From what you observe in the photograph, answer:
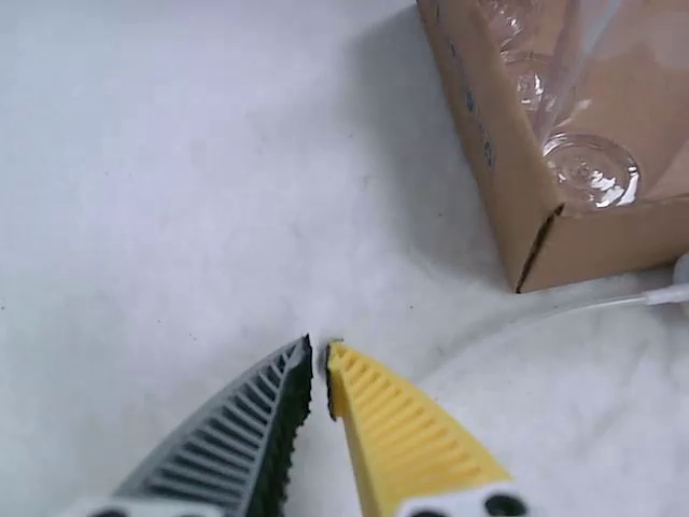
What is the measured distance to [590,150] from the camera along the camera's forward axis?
18.4 centimetres

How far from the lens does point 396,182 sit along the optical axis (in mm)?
190

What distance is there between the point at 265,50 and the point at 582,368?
0.663 feet

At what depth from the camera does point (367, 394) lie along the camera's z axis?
0.366ft

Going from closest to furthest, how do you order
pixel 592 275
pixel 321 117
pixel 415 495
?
pixel 415 495
pixel 592 275
pixel 321 117

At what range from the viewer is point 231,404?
0.333 ft

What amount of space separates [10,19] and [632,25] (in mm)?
337

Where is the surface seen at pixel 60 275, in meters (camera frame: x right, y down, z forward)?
(-0.111, 0.006, 0.190)

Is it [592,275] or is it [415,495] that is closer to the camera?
[415,495]

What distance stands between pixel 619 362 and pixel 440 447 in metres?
0.091

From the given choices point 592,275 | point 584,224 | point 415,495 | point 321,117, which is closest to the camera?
point 415,495

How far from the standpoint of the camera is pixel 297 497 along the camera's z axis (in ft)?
0.484

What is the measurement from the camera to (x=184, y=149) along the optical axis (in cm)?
21.5

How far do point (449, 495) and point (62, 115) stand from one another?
247 millimetres

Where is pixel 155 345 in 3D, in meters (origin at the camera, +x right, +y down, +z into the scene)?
(-0.067, 0.030, 0.172)

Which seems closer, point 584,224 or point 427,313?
point 584,224

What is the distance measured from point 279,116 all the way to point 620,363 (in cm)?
16.6

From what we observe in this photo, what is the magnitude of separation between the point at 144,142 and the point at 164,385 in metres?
0.114

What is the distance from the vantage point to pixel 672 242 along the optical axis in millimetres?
145

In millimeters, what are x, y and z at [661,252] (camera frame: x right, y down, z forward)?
(98, -2, 151)

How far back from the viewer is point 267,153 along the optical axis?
0.209 m

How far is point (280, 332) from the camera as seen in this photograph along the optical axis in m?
0.169
